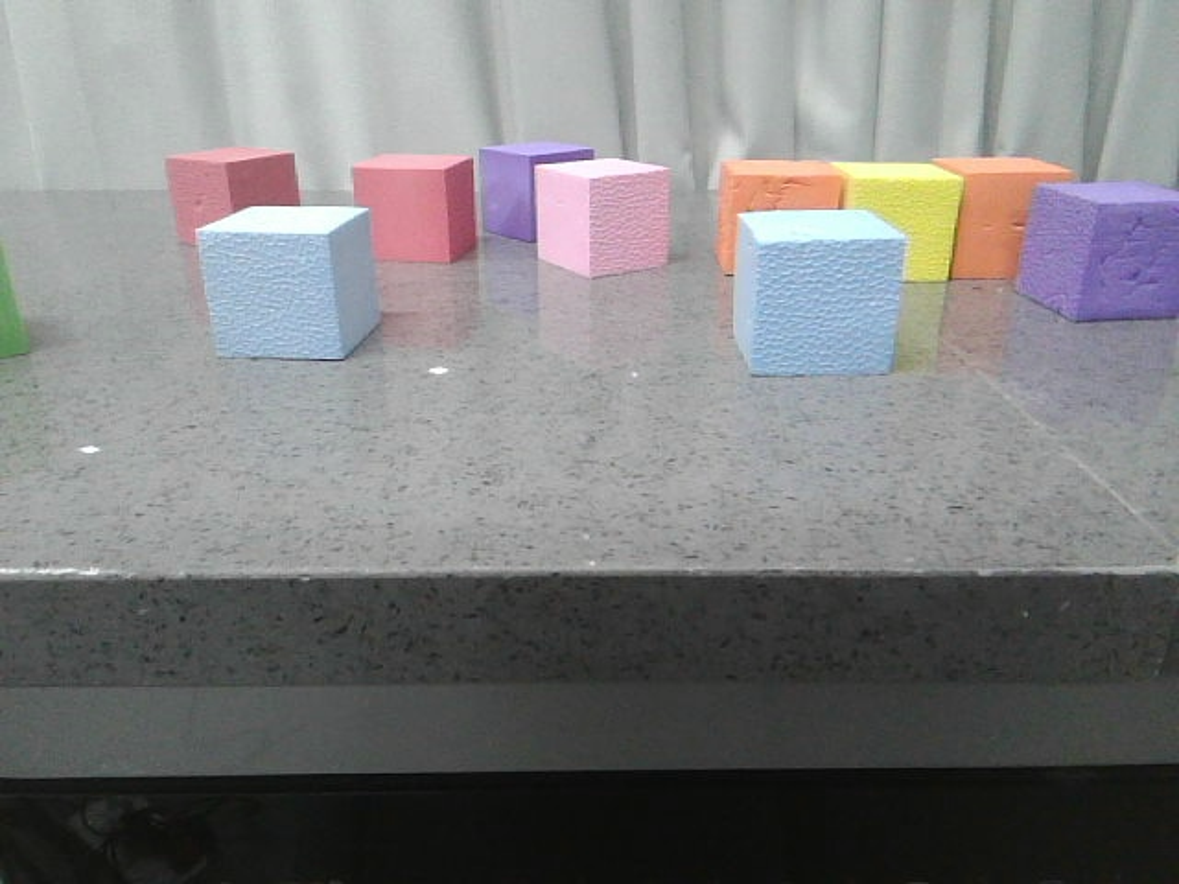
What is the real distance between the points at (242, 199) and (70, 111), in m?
0.344
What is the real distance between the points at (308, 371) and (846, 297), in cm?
23.9
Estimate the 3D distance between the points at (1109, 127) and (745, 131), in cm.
33.1
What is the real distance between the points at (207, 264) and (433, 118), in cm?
46.7
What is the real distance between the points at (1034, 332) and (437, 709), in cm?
37.1
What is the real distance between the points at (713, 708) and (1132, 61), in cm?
78.0
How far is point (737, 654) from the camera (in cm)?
26.5
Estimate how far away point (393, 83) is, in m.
0.807
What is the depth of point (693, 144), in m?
0.854
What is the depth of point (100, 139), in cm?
82.6
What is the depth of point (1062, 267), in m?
0.459
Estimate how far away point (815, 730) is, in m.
0.301
